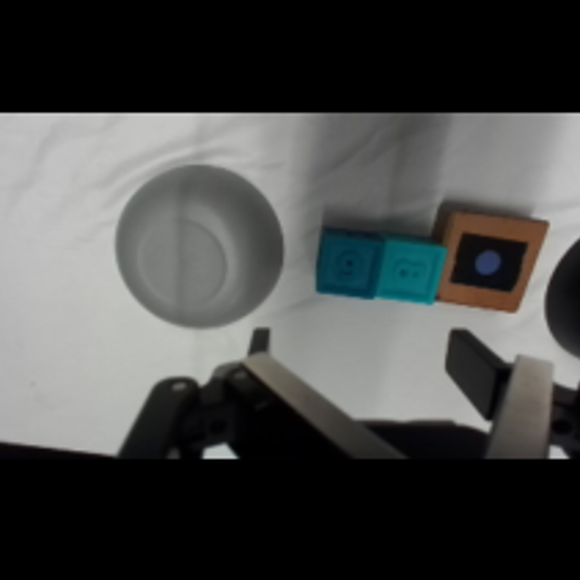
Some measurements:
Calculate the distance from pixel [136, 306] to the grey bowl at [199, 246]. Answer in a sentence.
In the real scene, pixel [136, 306] and the grey bowl at [199, 246] are separated by 0.150 m, point to point.
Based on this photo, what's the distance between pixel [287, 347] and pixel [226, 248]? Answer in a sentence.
Pixel [287, 347] and pixel [226, 248] are 0.153 m apart.
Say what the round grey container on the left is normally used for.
Holding food or small items.
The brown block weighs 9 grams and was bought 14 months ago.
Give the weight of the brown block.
9 grams
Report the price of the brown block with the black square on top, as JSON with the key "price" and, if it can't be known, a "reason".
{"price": null, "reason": "The price can't be told from the photo."}
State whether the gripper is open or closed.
It is open.
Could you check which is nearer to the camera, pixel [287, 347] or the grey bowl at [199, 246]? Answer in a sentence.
Between pixel [287, 347] and the grey bowl at [199, 246], the one that comes first in depth is the grey bowl at [199, 246].
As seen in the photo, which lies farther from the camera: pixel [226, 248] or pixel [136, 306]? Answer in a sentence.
Checking pixel [226, 248] against pixel [136, 306], the farther from the camera turns out to be pixel [136, 306].
